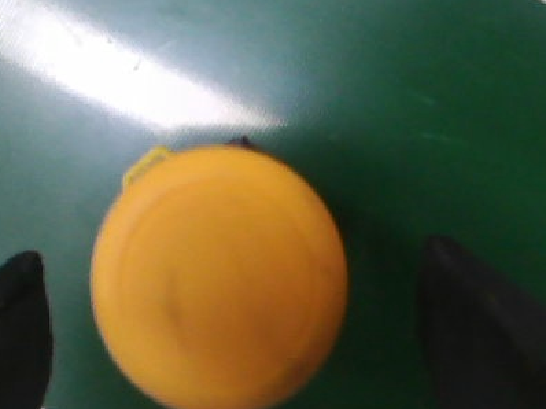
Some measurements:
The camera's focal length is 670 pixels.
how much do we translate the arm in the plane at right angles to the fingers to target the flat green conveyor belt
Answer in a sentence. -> Shift it 5.0 centimeters to the right and 1.3 centimeters up.
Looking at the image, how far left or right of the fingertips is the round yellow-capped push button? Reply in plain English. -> 0.4 centimeters to the left to line up with the round yellow-capped push button.
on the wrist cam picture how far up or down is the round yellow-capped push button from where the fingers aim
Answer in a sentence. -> I'd say 0.8 centimeters up.
